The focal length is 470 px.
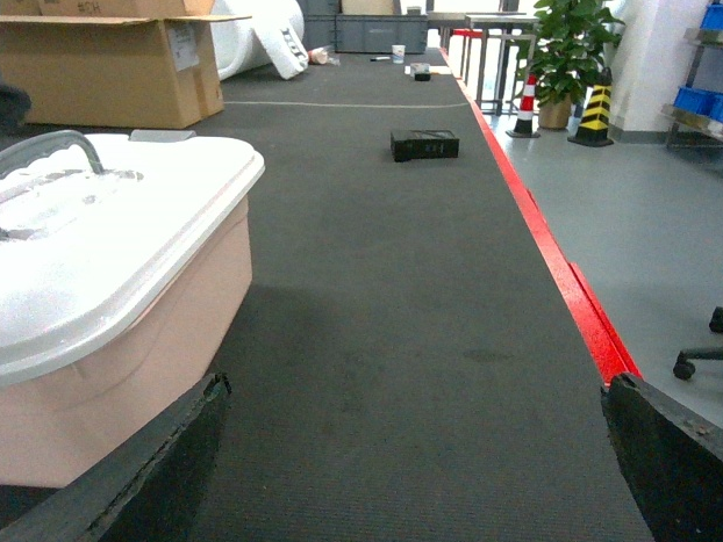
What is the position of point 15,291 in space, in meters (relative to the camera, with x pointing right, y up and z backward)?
(-0.177, -0.011, -0.241)

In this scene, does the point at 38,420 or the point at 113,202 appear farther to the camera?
the point at 113,202

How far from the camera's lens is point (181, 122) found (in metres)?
1.195

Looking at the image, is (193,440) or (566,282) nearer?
(193,440)

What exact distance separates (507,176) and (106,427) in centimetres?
78.9

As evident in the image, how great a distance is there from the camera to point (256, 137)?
112.9 centimetres

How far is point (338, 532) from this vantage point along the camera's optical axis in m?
0.292

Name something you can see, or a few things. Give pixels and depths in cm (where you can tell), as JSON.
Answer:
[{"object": "brown cardboard carton", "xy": [109, 69]}, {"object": "table", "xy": [399, 295], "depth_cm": 52.6}, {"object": "small black rectangular block", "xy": [424, 145], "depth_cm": 96.3}]

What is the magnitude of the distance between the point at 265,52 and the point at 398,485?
6.918 feet

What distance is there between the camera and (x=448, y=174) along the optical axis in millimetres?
894

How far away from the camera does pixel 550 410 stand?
373 millimetres

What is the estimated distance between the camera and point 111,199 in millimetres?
343

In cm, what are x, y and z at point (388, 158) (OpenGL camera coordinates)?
(5.8, 23.8, -98.6)

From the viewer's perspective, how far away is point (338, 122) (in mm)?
1280

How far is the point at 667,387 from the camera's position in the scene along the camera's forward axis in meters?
1.507

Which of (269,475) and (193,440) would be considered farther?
(269,475)

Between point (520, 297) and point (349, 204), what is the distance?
348 mm

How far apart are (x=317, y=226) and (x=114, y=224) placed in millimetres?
398
